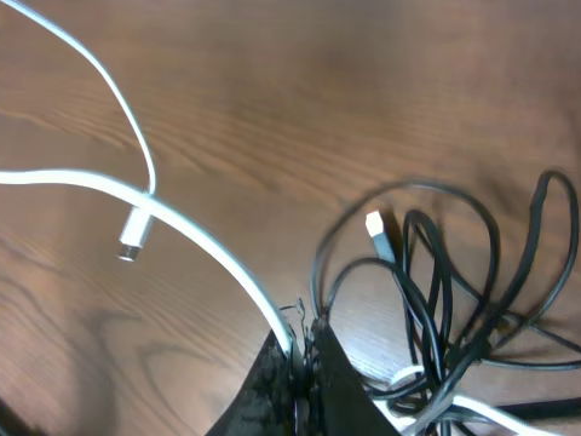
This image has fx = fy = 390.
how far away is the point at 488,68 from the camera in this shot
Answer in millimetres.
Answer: 320 millimetres
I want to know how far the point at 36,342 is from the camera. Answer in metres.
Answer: 0.526 metres
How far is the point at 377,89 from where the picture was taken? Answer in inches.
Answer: 14.3 inches
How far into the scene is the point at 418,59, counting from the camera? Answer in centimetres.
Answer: 34.9 centimetres
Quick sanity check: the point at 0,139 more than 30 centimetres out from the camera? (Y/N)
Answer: Y
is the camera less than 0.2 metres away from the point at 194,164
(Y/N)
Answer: N
